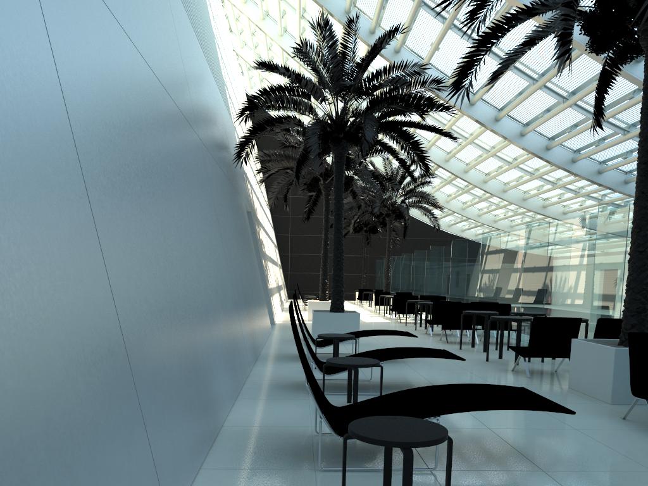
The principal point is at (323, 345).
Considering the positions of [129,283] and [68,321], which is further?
[129,283]

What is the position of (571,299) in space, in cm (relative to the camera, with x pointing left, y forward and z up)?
(-478, 1068, 90)

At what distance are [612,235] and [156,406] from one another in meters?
8.29

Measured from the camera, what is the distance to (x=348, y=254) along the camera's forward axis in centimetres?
3653

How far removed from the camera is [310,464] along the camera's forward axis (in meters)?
4.00

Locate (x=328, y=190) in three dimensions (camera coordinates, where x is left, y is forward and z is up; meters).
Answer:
(-0.15, 17.54, 4.92)

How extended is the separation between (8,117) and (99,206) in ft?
2.70

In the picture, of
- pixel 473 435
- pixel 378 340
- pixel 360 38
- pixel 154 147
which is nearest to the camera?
pixel 154 147

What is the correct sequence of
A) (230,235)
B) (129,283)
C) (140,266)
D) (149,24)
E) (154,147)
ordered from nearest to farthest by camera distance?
(129,283)
(140,266)
(154,147)
(149,24)
(230,235)

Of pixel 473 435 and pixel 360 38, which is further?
pixel 360 38

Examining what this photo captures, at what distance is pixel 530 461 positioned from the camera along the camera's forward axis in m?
4.17

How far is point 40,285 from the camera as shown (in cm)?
203

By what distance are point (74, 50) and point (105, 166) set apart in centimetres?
62

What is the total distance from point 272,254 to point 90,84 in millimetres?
21785

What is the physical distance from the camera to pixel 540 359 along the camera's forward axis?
9.86 m

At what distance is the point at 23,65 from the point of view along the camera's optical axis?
2276 millimetres

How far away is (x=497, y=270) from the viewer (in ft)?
47.8

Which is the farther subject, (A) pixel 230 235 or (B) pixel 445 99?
(B) pixel 445 99

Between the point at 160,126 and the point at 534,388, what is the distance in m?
5.35

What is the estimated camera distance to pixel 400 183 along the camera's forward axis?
24.3m

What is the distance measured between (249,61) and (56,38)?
95.6 ft

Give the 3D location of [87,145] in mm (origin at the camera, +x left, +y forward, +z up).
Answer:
(1229, 2862, 1037)

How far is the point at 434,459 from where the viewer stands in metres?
4.16
